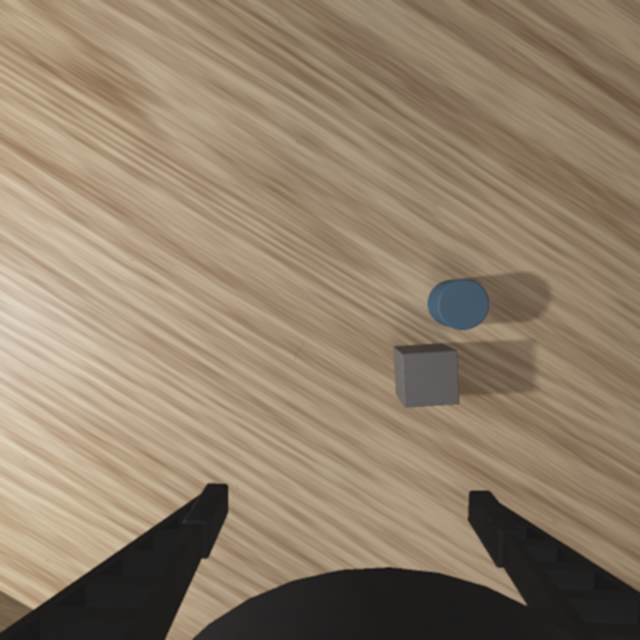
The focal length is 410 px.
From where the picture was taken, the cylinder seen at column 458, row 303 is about 27.2cm away.
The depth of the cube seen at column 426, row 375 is 27.0cm.
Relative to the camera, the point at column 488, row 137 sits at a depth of 29.3cm.
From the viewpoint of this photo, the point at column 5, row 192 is 30.2cm away.
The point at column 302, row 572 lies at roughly 32.1cm from the camera.
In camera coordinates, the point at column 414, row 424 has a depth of 31.0cm.
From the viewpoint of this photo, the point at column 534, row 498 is 31.3cm away.
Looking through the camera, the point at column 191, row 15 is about 29.0cm away.
